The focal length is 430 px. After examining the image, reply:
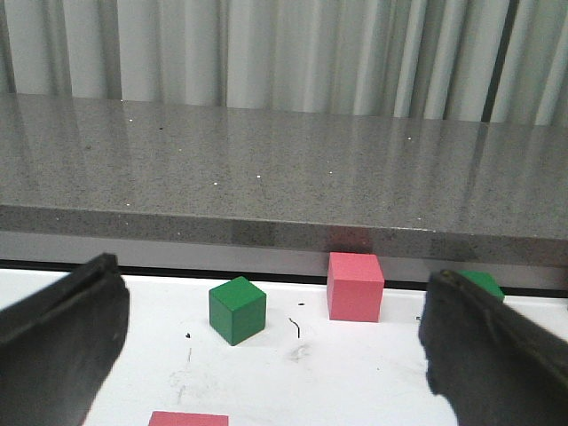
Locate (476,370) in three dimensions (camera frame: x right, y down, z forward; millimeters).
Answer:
(36, 33, 82)

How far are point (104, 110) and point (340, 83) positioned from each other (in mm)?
594

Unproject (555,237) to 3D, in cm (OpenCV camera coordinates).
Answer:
(34.5, 5.6, 56.1)

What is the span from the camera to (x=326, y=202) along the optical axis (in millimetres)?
622

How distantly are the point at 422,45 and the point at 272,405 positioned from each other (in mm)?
970

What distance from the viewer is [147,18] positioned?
1.070m

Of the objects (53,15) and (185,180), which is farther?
(53,15)

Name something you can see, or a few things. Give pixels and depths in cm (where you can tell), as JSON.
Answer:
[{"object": "green cube", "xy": [237, 309], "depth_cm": 46.9}, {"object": "pink block", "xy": [187, 419]}, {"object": "pink cube", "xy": [355, 286], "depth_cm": 51.2}]

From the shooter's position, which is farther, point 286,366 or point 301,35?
point 301,35

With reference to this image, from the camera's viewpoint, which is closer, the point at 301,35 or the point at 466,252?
the point at 466,252

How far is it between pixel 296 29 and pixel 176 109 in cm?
36.0

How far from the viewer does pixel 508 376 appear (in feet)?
0.241

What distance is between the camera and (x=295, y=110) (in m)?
1.171

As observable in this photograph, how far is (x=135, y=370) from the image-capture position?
0.447 meters

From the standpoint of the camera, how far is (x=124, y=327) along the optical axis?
10.0cm

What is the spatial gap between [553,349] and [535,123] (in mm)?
1265

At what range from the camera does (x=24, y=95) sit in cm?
113.9

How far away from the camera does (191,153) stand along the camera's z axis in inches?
31.04
